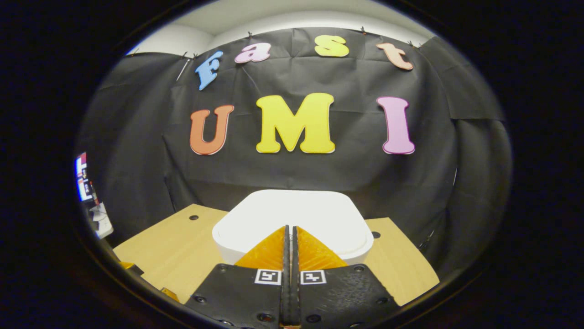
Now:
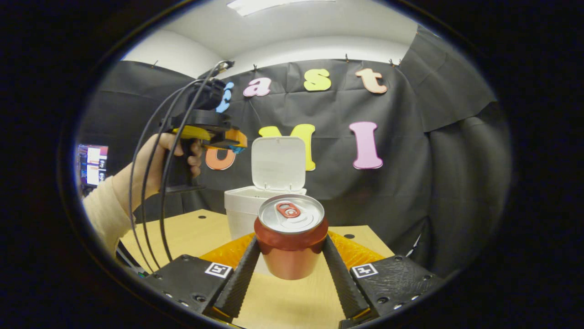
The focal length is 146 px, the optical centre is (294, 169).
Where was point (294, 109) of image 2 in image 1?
[304, 76]
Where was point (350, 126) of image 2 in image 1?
[378, 100]
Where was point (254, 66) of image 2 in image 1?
[249, 34]
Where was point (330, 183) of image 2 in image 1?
[354, 170]
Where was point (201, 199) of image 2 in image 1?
[190, 190]
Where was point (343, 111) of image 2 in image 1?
[367, 82]
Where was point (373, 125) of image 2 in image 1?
[404, 102]
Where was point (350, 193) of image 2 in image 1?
[376, 182]
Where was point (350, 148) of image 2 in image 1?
[378, 126]
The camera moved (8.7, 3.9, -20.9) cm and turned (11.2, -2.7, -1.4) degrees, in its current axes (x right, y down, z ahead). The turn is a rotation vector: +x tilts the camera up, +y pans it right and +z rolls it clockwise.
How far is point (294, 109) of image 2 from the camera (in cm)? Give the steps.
Same point in image 1: (304, 76)
Lens distortion: too large to triangulate
Estimated depth ≈ 86.6 cm
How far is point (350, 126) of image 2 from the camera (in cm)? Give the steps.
Same point in image 1: (378, 100)
Lens distortion: too large to triangulate
Estimated depth ≈ 76.0 cm
